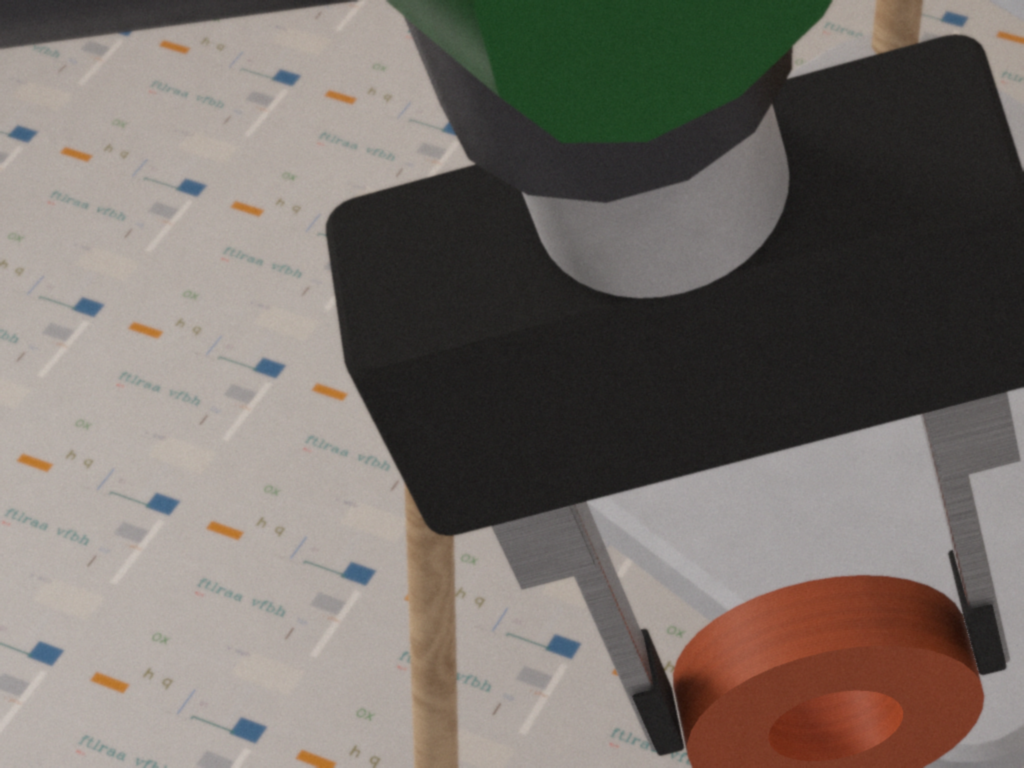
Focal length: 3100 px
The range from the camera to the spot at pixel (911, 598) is 709 mm.
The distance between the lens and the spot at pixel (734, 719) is 714 mm.
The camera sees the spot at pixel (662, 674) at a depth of 717 mm.
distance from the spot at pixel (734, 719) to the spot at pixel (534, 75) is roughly 292 mm
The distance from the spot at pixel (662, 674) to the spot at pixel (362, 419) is 1596 mm.
